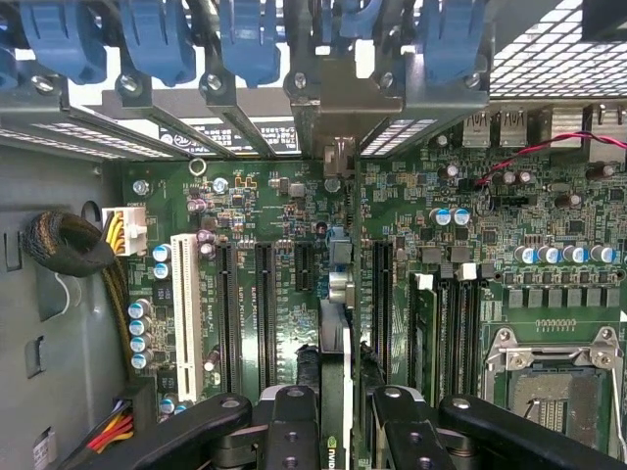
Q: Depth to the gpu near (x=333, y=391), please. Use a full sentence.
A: The picture puts the gpu near (x=333, y=391) at a depth of 13.1 centimetres.
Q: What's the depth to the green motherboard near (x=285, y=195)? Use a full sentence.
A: From the viewpoint of this photo, the green motherboard near (x=285, y=195) is 20.1 centimetres away.
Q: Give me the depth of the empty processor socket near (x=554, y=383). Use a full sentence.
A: In camera coordinates, the empty processor socket near (x=554, y=383) has a depth of 20.9 centimetres.
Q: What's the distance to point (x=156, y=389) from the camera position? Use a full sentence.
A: The range from the camera to point (x=156, y=389) is 20.6 centimetres.
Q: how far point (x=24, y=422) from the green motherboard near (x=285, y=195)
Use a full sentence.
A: The straight-line distance between point (x=24, y=422) and the green motherboard near (x=285, y=195) is 14.3 centimetres.
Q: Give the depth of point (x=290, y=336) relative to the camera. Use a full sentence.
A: Looking through the camera, point (x=290, y=336) is about 20.7 centimetres away.
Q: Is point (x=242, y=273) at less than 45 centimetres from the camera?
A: yep
